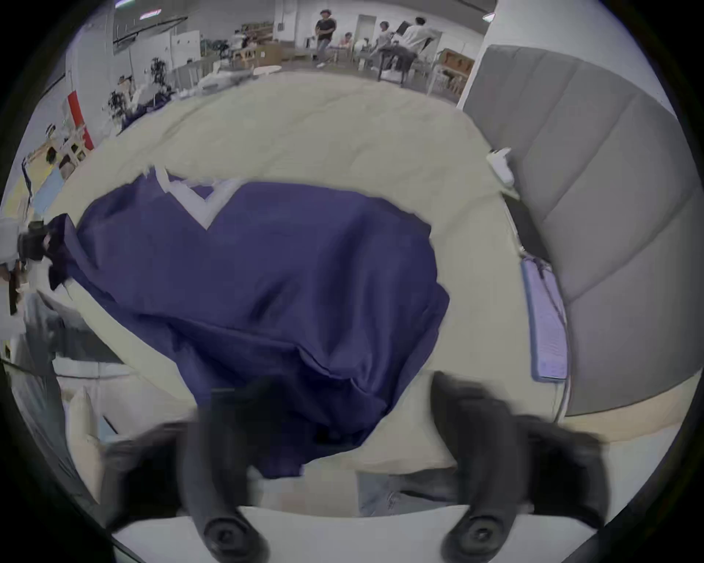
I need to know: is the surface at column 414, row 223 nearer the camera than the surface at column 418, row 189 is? yes
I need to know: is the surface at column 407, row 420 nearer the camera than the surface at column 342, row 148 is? yes
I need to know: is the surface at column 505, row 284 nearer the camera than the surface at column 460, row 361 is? no
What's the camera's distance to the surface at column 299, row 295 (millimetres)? 153
